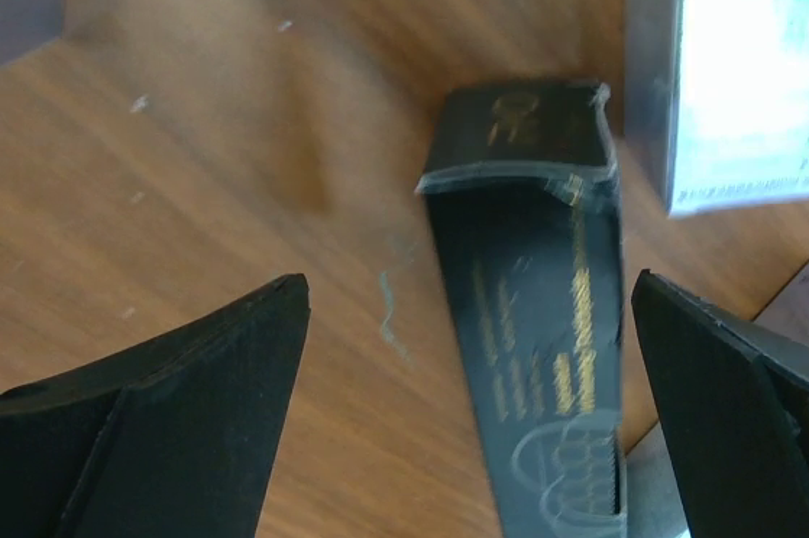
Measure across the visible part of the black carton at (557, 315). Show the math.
True size: about 4.0 cm
Endpoints: (452, 319), (623, 313)
Size in the image = sqrt((623 - 452)^2 + (319 - 313)^2) = 171 px
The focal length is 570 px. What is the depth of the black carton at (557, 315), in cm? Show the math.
Distance from the camera = focal length * true size / size in the image = 570 * 4.0 / 171 = 13.3 cm
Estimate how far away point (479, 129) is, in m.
0.13
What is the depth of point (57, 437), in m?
0.06
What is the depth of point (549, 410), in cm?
15.1
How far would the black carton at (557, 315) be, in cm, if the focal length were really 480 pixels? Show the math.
Distance from the camera = focal length * true size / size in the image = 480 * 4.0 / 171 = 11.2 cm
